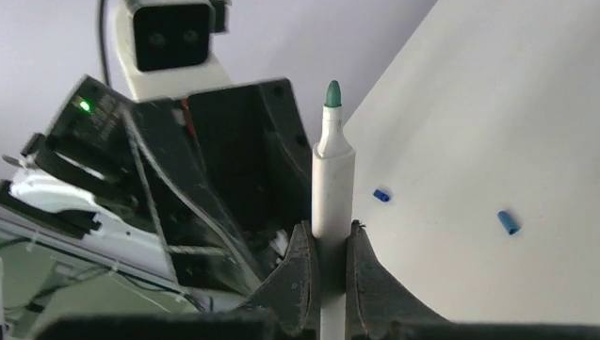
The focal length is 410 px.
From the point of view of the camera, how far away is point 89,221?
53.6 cm

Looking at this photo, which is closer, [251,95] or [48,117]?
[251,95]

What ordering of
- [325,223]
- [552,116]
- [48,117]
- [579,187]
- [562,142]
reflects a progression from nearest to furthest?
[325,223] < [579,187] < [562,142] < [552,116] < [48,117]

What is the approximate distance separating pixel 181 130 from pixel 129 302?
0.884 m

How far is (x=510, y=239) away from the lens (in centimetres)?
44.5

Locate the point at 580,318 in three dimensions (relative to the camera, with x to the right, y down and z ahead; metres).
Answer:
(0.262, 0.139, 0.347)

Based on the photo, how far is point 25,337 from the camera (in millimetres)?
905

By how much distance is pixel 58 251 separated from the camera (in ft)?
2.815

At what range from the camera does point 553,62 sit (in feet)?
1.719

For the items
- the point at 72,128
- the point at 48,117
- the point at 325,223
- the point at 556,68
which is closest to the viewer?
the point at 325,223

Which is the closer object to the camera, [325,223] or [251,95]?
[325,223]

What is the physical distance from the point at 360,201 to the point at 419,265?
0.655 feet

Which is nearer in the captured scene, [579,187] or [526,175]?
[579,187]

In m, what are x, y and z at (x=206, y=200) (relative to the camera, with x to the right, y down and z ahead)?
(-0.043, 0.014, 0.194)

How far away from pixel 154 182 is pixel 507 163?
446 millimetres

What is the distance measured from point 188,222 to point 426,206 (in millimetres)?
432

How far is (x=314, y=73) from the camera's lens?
89.8 centimetres

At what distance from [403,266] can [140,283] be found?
63.8 centimetres

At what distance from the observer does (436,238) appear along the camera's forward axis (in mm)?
532

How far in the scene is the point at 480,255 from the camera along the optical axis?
46.5 cm

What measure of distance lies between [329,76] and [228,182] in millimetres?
719

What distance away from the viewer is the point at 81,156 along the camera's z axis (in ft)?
0.932

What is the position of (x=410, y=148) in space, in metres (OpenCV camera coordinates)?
(0.187, -0.036, 0.673)
